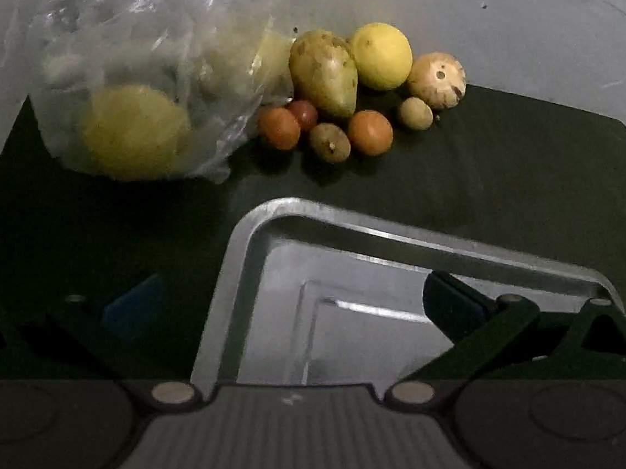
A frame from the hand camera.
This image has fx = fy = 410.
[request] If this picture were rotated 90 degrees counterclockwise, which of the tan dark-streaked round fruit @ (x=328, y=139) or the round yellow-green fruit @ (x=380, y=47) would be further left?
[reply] The round yellow-green fruit.
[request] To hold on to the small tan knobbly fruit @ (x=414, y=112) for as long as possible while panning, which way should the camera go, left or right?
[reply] Right.
